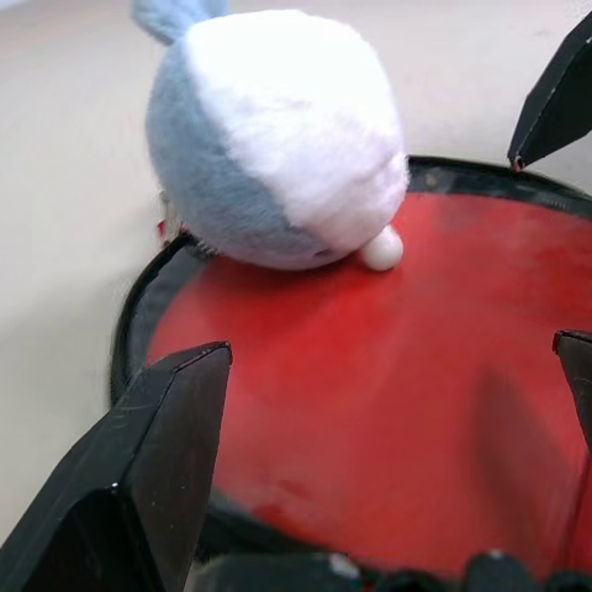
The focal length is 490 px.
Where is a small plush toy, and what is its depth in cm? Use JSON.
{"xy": [275, 135], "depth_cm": 12.5}
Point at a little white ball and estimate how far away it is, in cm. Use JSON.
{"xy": [381, 253], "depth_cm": 16.9}
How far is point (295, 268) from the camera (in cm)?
16.3
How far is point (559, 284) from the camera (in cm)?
15.4
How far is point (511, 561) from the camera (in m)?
0.051
